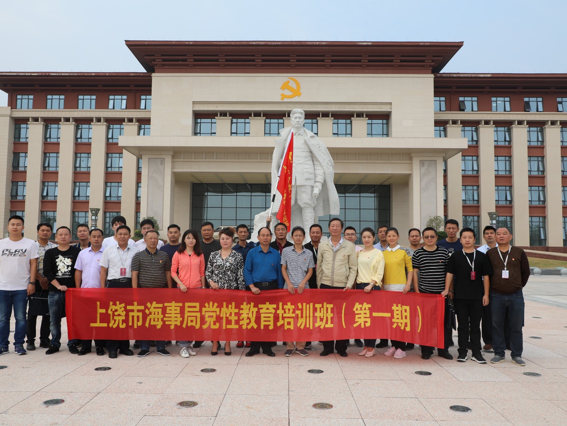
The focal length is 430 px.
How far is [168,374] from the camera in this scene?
4645mm

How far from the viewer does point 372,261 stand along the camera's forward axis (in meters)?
5.64

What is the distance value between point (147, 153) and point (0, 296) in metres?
24.5

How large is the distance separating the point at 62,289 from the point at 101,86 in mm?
33409

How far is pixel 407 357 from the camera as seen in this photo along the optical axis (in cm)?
562

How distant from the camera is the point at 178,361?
5.25 meters

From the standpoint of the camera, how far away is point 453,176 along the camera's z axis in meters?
33.9

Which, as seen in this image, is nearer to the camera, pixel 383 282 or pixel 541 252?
pixel 383 282

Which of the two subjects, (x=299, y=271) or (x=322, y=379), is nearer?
(x=322, y=379)

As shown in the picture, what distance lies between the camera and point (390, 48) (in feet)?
99.0

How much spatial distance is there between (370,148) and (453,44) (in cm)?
964

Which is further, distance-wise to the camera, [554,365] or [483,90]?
[483,90]

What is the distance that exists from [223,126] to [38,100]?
54.7 feet

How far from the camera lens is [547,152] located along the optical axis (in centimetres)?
3392

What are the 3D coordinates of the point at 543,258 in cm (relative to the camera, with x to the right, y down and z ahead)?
(1686, 297, 2802)

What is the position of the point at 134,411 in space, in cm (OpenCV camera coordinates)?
(-125, 166, 356)

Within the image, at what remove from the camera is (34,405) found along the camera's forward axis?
3664mm

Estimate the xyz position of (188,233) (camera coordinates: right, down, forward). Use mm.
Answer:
(-1276, 281, 5719)

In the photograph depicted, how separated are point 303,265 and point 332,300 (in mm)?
590

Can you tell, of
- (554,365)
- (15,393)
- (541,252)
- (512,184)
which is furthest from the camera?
(512,184)

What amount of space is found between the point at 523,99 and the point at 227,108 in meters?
23.8

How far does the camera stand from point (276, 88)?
3085cm

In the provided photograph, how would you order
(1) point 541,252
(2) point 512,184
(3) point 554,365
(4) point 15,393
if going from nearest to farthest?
(4) point 15,393 < (3) point 554,365 < (1) point 541,252 < (2) point 512,184
